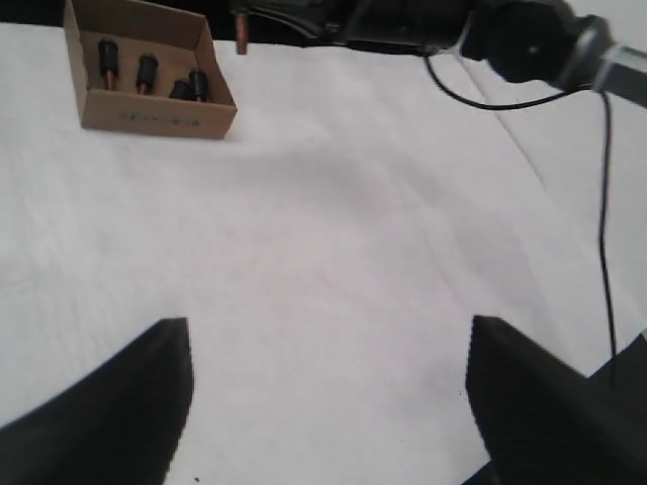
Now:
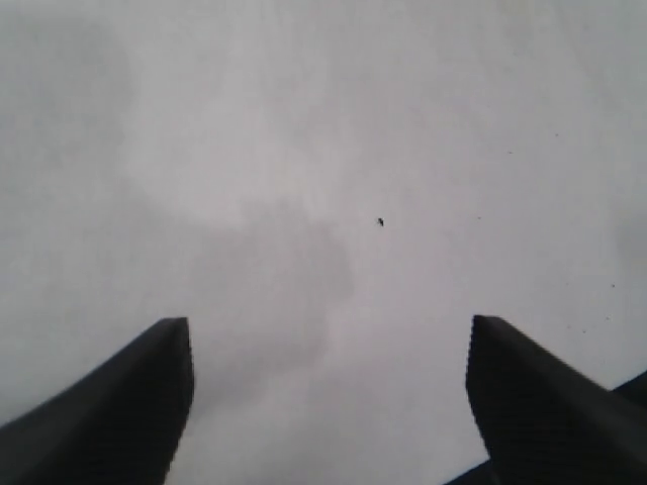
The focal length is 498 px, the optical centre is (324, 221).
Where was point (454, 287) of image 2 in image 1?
out of view
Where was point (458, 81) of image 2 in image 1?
[245, 361]
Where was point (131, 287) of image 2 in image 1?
out of view
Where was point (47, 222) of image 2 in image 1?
out of view
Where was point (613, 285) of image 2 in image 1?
[397, 448]
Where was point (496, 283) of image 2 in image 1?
out of view
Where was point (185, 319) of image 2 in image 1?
on the gripper
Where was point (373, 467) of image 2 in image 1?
out of view
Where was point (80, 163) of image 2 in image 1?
out of view
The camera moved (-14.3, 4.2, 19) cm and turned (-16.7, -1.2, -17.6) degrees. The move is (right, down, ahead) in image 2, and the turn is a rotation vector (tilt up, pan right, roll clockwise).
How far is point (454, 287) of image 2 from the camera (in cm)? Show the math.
In image 1: out of view, so can't triangulate
Estimated depth ≈ 23.1 cm
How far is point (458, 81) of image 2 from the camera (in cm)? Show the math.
In image 1: (245, 361)
Lens distortion: small
Corrected for the turn = (245, 361) rotated by (16.7, 1.2, 17.6) degrees = (242, 187)
Disparity in x = 242 − 458 = -216 px
Pixels from centre = 242 − 324 = -82 px
Depth = (focal length × move right − pixels from centre × move ahead) / disparity = (498 × (-14.3) − (-82) × 19) / (-216) = (-7121.4 − (-1558)) / (-216) = -5563.4 / (-216) = 25.8 cm
